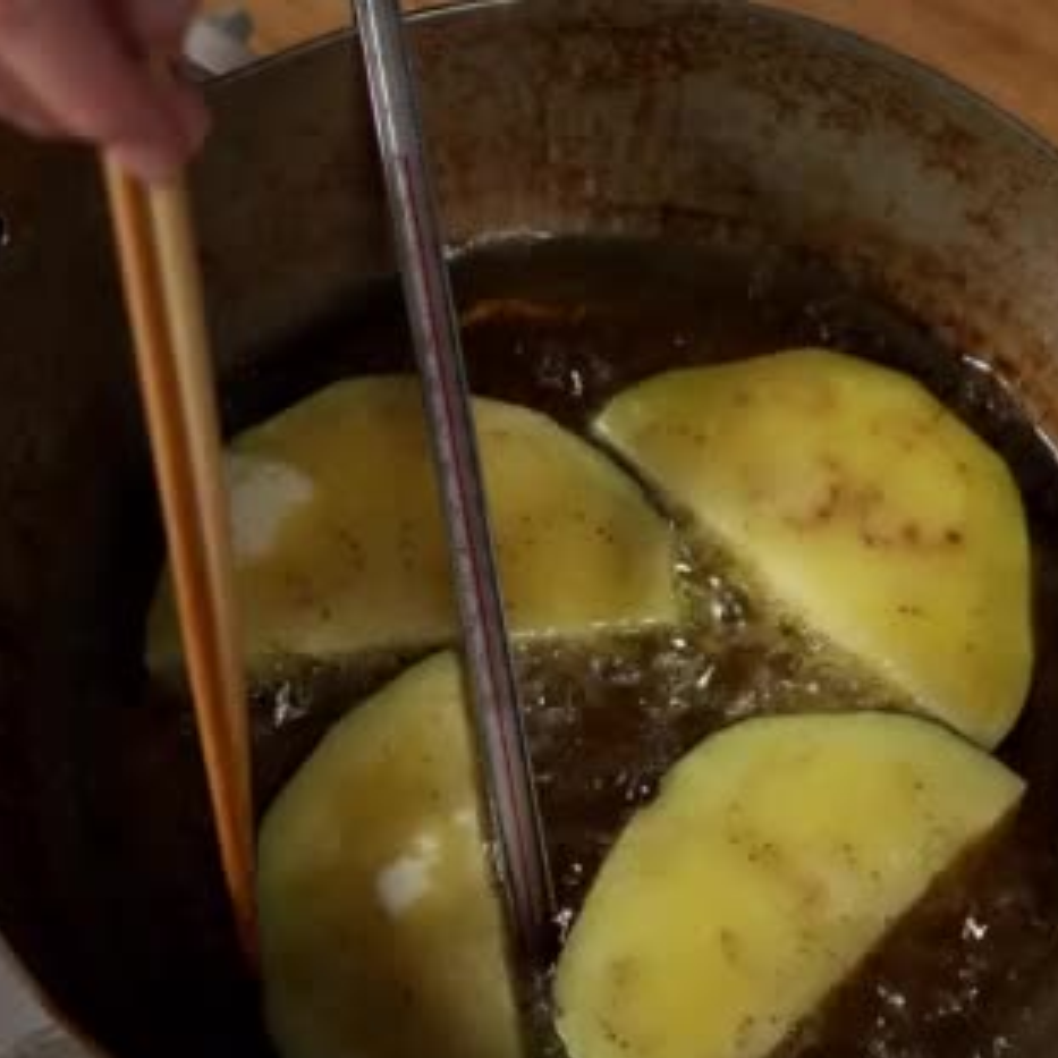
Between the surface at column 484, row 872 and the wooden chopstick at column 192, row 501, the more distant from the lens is the surface at column 484, row 872.
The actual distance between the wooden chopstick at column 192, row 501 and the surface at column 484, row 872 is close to 14.4 centimetres.
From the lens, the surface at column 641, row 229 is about 80.6 centimetres away.
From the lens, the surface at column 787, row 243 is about 80.4 centimetres away.
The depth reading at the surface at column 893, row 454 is 76.8 centimetres.
